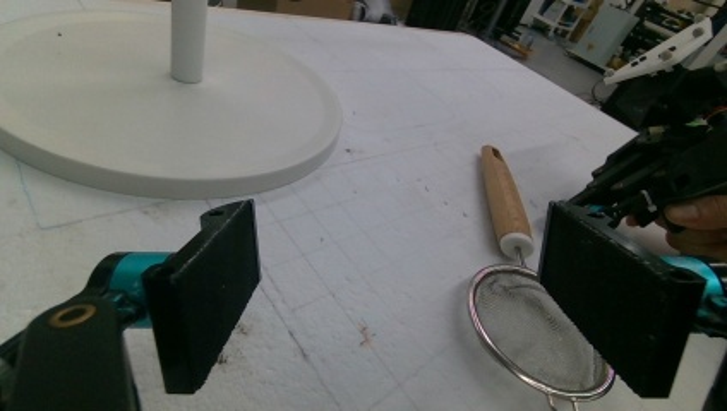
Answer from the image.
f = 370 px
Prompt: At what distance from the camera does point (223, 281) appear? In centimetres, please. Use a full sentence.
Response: The distance between the lens and point (223, 281) is 8.0 centimeters.

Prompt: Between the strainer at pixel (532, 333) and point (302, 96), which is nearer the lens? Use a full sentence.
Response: Between point (302, 96) and the strainer at pixel (532, 333), the one more in the foreground is the strainer at pixel (532, 333).

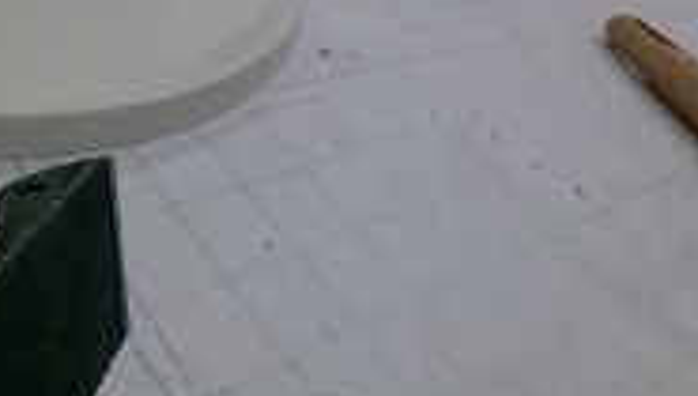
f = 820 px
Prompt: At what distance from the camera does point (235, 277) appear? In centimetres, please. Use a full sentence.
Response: The distance between the lens and point (235, 277) is 18.2 centimeters.

